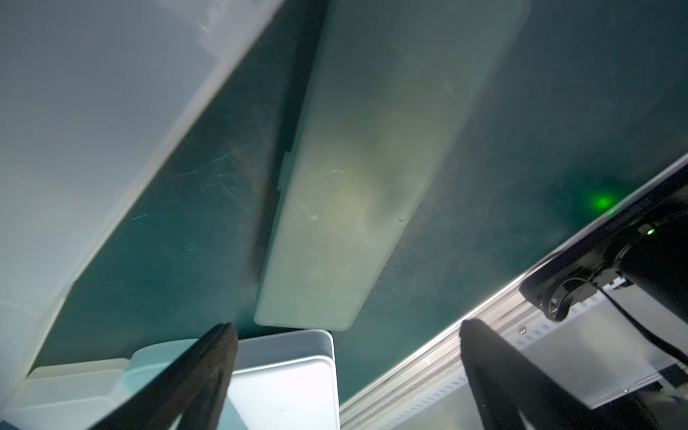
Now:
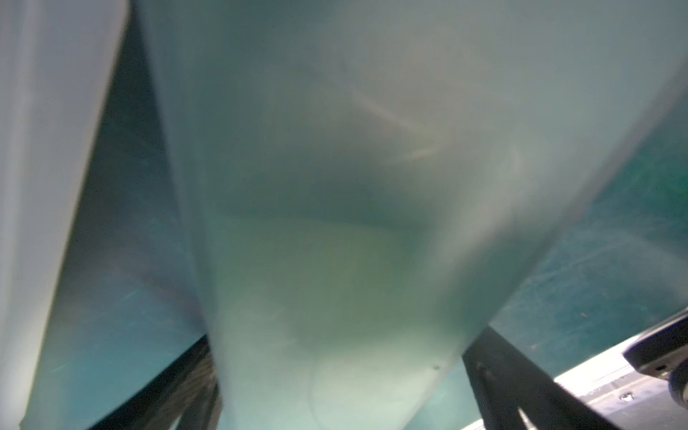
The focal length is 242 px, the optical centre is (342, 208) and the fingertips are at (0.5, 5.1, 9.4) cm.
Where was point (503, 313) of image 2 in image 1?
[442, 226]
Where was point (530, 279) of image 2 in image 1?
[461, 200]
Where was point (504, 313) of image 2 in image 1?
[443, 226]
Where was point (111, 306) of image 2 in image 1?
[204, 168]
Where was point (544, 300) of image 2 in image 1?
[467, 222]
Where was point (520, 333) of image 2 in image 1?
[451, 251]
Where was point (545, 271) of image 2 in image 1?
[471, 195]
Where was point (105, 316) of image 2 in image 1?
[196, 175]
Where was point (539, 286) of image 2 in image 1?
[464, 208]
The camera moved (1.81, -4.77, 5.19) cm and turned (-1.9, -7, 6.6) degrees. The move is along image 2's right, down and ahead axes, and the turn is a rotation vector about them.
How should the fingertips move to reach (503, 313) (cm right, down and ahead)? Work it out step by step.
Same point in image 1: (442, 226)
Lens distortion: small
With the camera's turn undone = (442, 226) rotated by (1.9, 7, -6.6) degrees = (480, 205)
Disparity in y = 205 − 313 = -108 px
Pixels from centre = 205 − 208 = -3 px
Depth = (focal length × move down − pixels from centre × move ahead) / disparity = (242 × (-4.77) − (-3) × 5.19) / (-108) = (-1154.34 − (-15.57)) / (-108) = -1138.77 / (-108) = 10.5 cm
Right of the camera ≈ 7.0 cm
Down from the camera ≈ 4.3 cm
From the fingertips = (right, down, depth) − fingertips = (7.0, 4.3, 10.5) − (0.5, 5.1, 9.4) = (6.5, -0.8, 1.1) cm
Between the fingers? no
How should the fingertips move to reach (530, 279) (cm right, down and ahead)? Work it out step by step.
Same point in image 1: (461, 200)
Lens distortion: small
With the camera's turn undone = (461, 200) rotated by (1.9, 7, -6.6) degrees = (498, 175)
Disparity in y = 175 − 279 = -104 px
Pixels from centre = 175 − 208 = -33 px
Depth = (focal length × move down − pixels from centre × move ahead) / disparity = (242 × (-4.77) − (-33) × 5.19) / (-104) = (-1154.34 − (-171.27)) / (-104) = -983.07 / (-104) = 9.5 cm
Right of the camera ≈ 7.5 cm
Down from the camera ≈ 2.6 cm
From the fingertips = (right, down, depth) − fingertips = (7.5, 2.6, 9.5) − (0.5, 5.1, 9.4) = (7.0, -2.5, 0.1) cm
Between the fingers? no
